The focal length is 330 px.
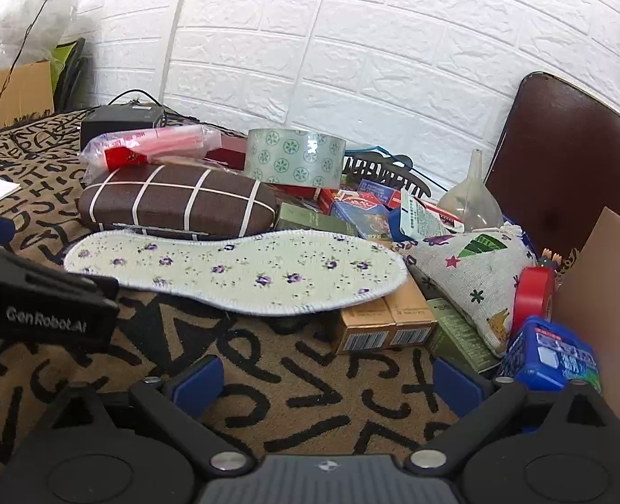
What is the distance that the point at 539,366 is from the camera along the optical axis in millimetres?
107

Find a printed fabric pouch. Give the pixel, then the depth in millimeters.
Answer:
(475,263), 172 millimeters

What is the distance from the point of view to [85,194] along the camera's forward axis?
176 mm

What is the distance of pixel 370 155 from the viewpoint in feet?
1.110

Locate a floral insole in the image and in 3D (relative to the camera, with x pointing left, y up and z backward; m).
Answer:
[244, 270], at (0.033, -0.009, -0.166)

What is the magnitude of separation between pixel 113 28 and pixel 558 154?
0.882 meters

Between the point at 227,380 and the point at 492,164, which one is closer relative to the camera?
the point at 227,380

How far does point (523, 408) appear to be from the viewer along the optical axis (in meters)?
0.067

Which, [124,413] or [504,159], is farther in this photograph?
[504,159]

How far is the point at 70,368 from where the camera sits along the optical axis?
0.345ft

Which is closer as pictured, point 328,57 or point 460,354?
point 460,354

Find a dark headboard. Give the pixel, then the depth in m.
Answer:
(589, 163), 0.273 m

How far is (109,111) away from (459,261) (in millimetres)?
400

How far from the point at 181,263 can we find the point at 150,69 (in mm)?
574

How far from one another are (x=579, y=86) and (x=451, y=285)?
345 mm

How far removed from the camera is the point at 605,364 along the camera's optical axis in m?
0.107

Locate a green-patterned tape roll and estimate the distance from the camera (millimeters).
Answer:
(296, 159), 225 millimeters

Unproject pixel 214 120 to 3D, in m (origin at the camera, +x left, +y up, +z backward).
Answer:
(0.163, 0.224, -0.516)

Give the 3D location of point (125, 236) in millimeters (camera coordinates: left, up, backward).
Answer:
(112, 11, -178)

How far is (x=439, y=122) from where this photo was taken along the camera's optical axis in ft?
1.217

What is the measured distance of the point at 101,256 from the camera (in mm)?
161

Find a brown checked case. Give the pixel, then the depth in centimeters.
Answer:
(176,204), 17.7 centimeters
